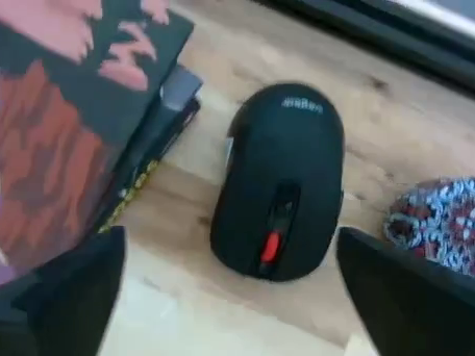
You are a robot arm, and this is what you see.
**Question:** If a bug swapped left and right in a detector, which object would it wrongly call the right one, the patterned ball or the book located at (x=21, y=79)?
**Answer:** the book

**Question:** With the origin at the patterned ball and x increasing to the left in the image, is the black computer mouse's x coordinate positive or negative?
**Answer:** positive

**Question:** If y counts upward from the bottom of the image, does min(y of the black computer mouse, y of the book) equal the y of the black computer mouse?
**Answer:** yes

**Question:** If the black computer mouse slid steadily rightward across the picture while the book stayed put, would their side-to-side gap shrink at first?
**Answer:** no

**Question:** Measuring in pixels up from the bottom edge of the photo, is the book at a greater height than the patterned ball?
**Answer:** yes

